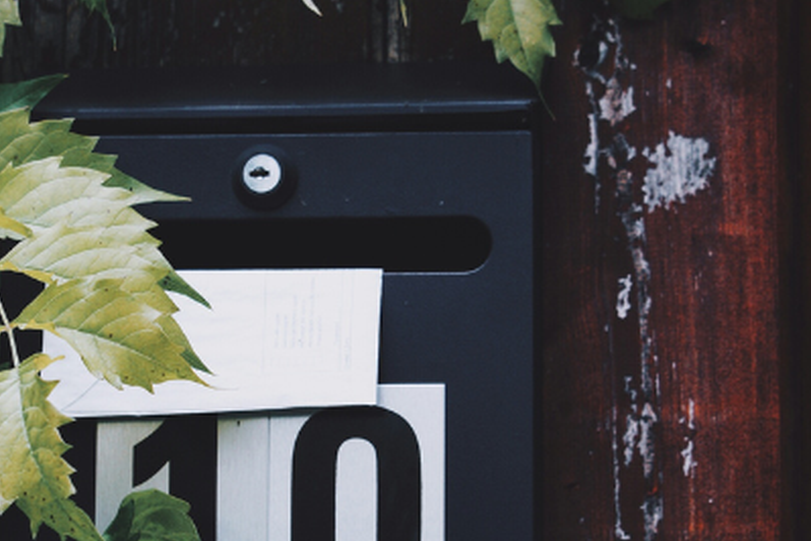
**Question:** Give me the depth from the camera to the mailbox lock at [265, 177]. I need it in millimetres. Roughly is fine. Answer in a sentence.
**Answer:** In this image, the depth of the mailbox lock at [265, 177] is roughly 632 millimeters.

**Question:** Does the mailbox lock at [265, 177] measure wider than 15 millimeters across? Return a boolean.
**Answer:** true

